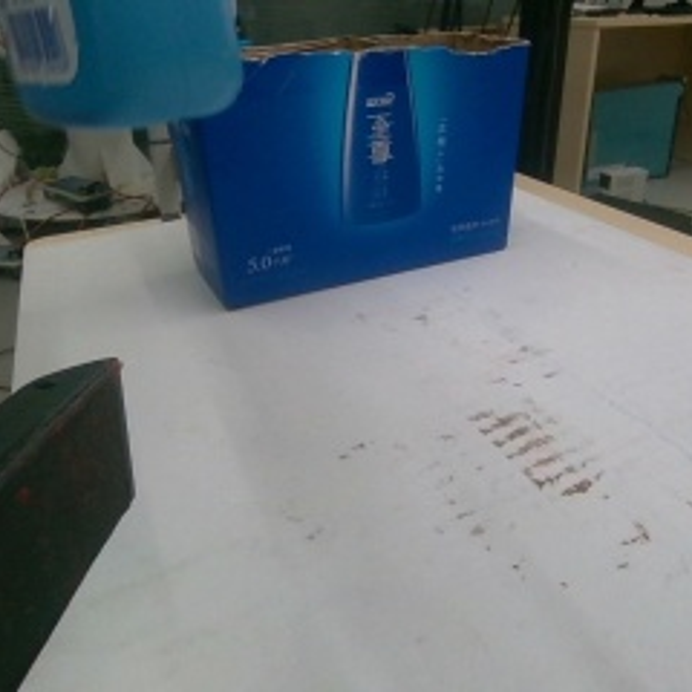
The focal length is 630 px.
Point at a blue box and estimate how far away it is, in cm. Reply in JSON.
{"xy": [347, 171], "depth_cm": 51.0}
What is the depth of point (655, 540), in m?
0.287
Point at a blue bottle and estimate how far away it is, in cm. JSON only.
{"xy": [122, 64], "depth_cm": 22.3}
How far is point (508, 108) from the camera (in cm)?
54.8
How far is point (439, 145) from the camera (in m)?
0.535
